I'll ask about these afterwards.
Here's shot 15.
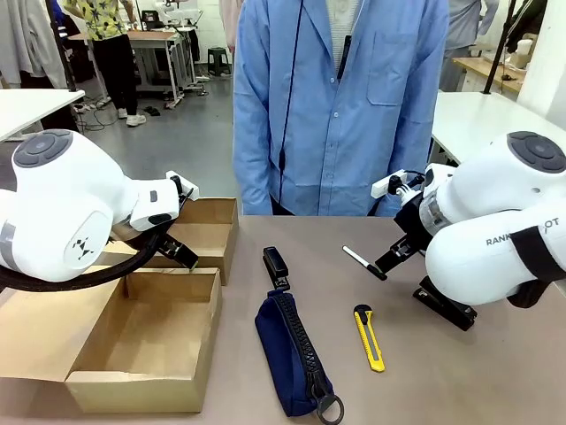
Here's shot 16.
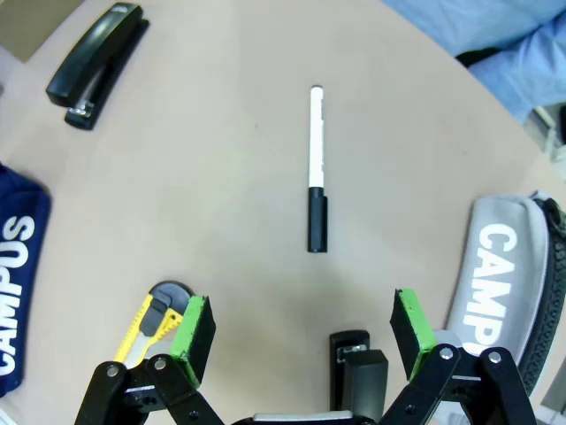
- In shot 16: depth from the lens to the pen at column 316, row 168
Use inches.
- Approximately 10.0 inches
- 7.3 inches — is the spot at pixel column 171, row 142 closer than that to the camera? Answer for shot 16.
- No
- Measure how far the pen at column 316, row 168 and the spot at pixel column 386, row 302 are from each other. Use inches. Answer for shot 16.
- Approximately 4.9 inches
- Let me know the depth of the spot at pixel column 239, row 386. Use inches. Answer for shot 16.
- Approximately 9.1 inches
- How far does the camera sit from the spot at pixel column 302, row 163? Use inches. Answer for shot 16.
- Approximately 10.0 inches
